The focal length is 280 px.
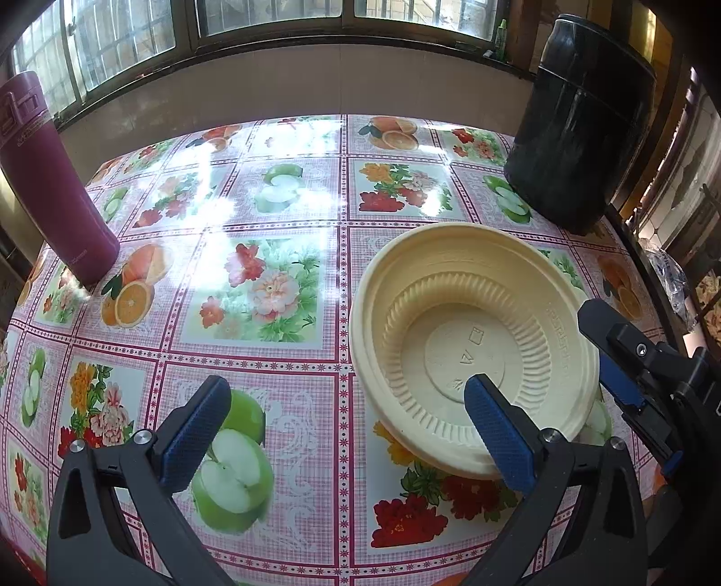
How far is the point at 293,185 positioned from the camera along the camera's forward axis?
0.26m

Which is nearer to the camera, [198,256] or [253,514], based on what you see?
[253,514]

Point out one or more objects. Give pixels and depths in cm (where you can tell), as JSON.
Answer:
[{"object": "black cylindrical plastic bin", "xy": [581, 122]}, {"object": "cream ribbed plastic bowl", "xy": [473, 347], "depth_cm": 16.2}, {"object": "fruit-and-flower patterned oilcloth table", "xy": [271, 361], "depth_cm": 15.9}, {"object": "maroon cylindrical flask", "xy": [50, 185]}]

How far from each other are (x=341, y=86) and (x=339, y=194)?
81.1cm

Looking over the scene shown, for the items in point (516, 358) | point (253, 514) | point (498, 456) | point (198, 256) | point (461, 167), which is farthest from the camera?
point (461, 167)

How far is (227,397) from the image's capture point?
102mm

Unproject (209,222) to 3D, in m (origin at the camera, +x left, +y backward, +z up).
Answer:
(0.127, -0.230, 0.068)

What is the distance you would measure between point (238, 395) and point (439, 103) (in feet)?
3.58

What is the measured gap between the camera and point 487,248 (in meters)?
0.16

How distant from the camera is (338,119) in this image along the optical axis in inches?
13.28

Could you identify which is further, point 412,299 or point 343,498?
point 412,299

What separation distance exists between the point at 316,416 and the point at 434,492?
78mm

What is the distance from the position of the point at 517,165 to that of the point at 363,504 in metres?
0.35

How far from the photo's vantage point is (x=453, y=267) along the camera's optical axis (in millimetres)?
174

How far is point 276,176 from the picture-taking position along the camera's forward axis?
0.27m

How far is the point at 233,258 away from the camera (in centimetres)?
20.4

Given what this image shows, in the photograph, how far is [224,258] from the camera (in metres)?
0.20

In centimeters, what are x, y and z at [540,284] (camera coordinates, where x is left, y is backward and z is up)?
(-12.4, -14.6, 0.7)
